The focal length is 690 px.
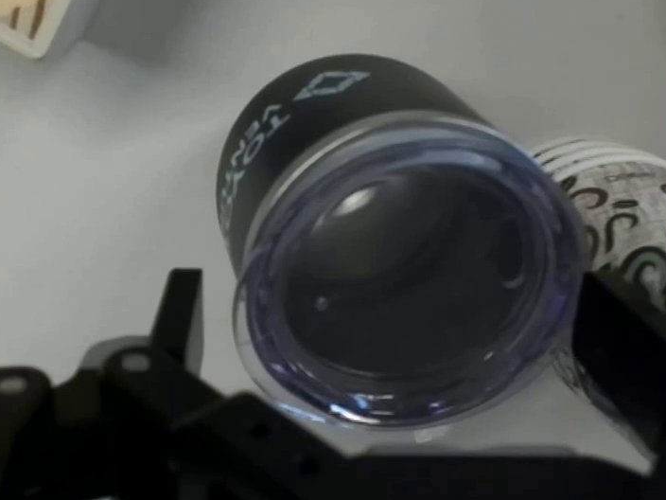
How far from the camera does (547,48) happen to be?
0.266 m

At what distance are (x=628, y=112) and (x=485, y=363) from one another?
154 mm

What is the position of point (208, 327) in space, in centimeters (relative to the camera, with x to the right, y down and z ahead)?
(-5.3, 3.2, 29.0)

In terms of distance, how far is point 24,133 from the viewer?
0.811 feet

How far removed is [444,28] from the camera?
25.7 centimetres

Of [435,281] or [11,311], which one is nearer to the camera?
[435,281]

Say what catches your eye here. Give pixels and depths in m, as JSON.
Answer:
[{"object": "lid", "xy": [411, 271], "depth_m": 0.167}]

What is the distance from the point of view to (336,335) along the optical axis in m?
0.170

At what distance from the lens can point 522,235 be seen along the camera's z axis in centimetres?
16.0

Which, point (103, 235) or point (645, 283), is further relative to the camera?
point (103, 235)

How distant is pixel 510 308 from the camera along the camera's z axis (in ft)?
0.553

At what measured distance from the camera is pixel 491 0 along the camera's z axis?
25.6cm

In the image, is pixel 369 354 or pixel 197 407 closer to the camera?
pixel 197 407

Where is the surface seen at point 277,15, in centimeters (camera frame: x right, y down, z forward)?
(-2.0, -8.4, 24.5)

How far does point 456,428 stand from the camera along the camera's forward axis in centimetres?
33.7

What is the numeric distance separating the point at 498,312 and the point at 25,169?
0.596 feet

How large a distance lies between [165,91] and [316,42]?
0.058 meters

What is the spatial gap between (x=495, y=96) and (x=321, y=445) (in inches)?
8.18
